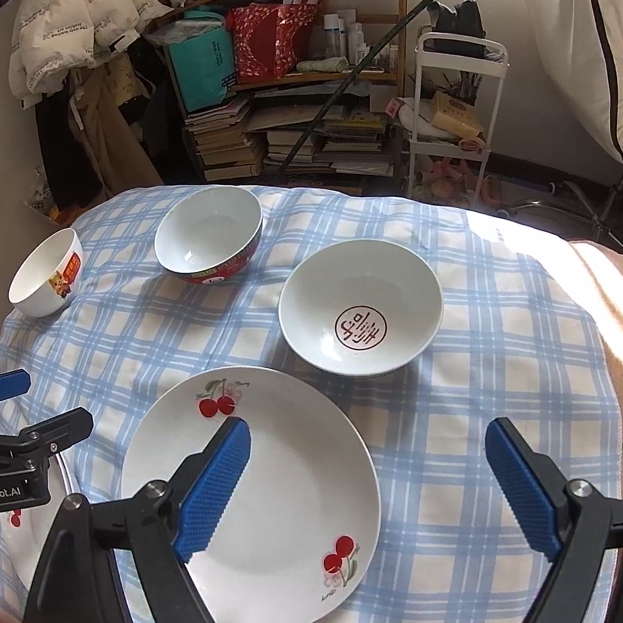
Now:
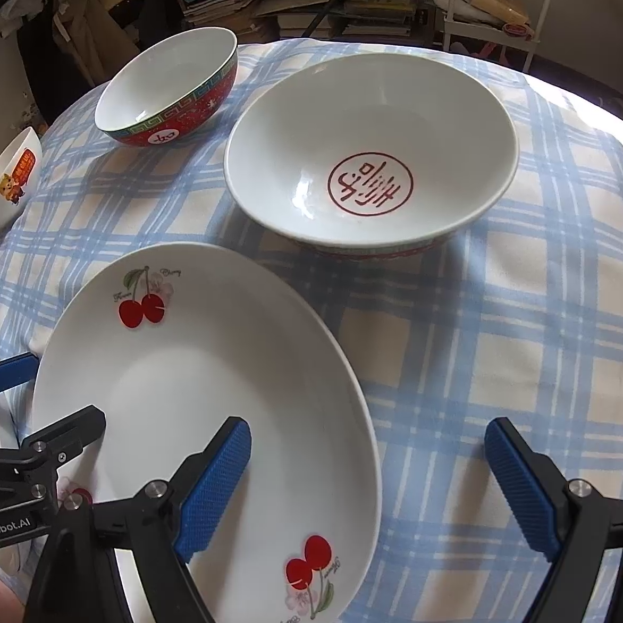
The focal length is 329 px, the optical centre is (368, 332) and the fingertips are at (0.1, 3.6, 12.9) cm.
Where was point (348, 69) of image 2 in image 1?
[346, 250]
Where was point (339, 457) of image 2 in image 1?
[354, 485]
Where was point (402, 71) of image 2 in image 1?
[378, 252]
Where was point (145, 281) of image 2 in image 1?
[221, 388]
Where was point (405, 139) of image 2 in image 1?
[381, 296]
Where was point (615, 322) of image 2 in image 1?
[519, 396]
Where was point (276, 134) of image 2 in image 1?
[302, 297]
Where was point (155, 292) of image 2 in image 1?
[228, 395]
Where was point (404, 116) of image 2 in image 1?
[380, 282]
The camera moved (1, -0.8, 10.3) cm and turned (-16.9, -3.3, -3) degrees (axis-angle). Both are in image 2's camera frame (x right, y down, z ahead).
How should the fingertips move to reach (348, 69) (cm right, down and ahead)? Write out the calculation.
Same point in image 1: (346, 250)
Lens distortion: too large to triangulate
Estimated depth ≈ 12.1 cm
Right of the camera ≈ -1.0 cm
Down from the camera ≈ -12.7 cm
From the fingertips = (right, down, depth) - fingertips = (-1.0, -12.7, 12.1) - (0.1, 3.6, 12.9) = (-1.1, -16.3, -0.8) cm
Is that point where the fingertips would close? no
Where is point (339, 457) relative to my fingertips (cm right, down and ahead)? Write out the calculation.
Same point in image 1: (354, 485)
Lens distortion: too large to triangulate
Estimated depth ≈ 11.2 cm
Right of the camera ≈ -1.0 cm
Down from the camera ≈ 4.5 cm
From the fingertips = (right, down, depth) - fingertips = (-1.0, 4.5, 11.2) - (0.1, 3.6, 12.9) = (-1.1, 0.9, -1.7) cm
Is that point where the fingertips would close? yes
